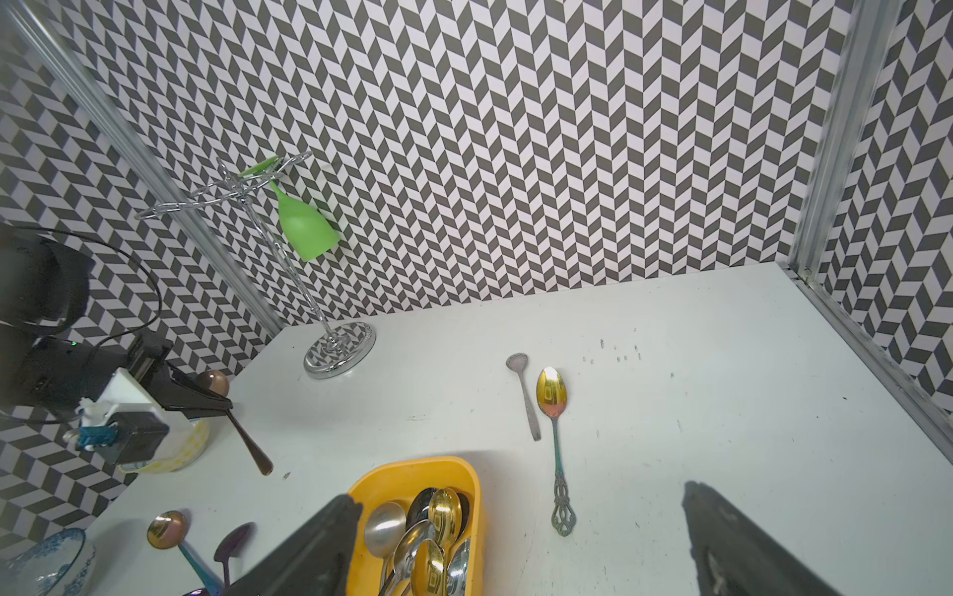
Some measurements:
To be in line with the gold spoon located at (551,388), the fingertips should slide 7 centimetres to the right.
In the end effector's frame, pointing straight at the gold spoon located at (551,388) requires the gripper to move down.
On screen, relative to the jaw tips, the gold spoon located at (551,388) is higher.
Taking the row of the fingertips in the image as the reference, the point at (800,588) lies below it.
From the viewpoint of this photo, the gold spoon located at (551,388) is 47 centimetres away.
